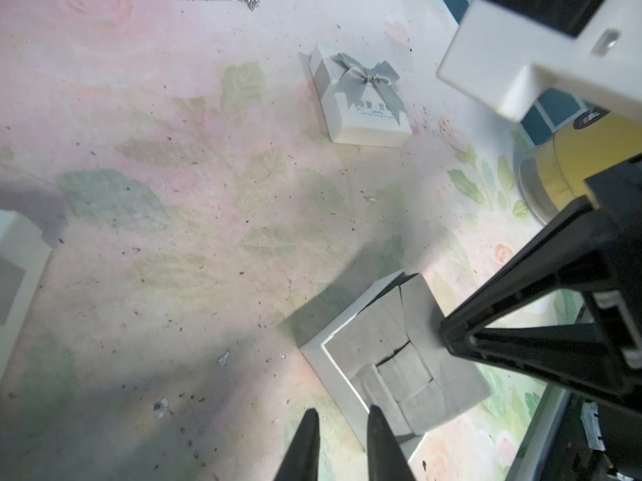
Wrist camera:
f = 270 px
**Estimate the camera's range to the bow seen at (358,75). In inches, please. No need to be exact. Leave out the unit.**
9

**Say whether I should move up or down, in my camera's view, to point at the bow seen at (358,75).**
up

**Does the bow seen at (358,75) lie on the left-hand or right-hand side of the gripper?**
right

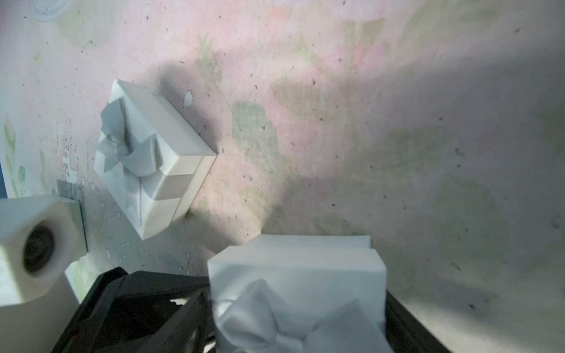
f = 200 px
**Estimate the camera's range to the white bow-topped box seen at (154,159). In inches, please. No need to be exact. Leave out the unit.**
5

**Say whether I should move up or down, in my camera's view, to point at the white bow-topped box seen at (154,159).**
up

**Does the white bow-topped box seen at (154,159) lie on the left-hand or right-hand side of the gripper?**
left

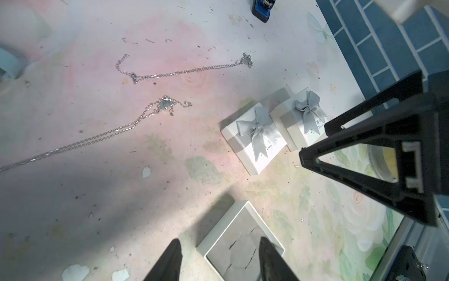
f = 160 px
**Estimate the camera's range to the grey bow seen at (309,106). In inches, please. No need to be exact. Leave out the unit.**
10

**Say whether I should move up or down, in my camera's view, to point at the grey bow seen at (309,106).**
up

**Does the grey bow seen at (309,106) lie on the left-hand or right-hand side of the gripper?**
right

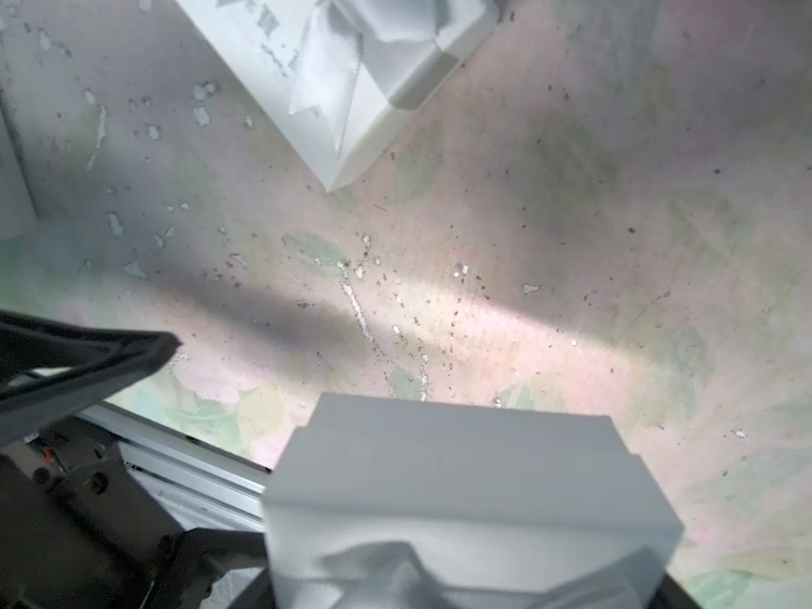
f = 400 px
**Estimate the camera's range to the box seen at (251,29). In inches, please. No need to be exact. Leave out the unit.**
5

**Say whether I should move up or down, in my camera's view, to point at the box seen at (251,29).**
up

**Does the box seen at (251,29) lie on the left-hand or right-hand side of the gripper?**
left

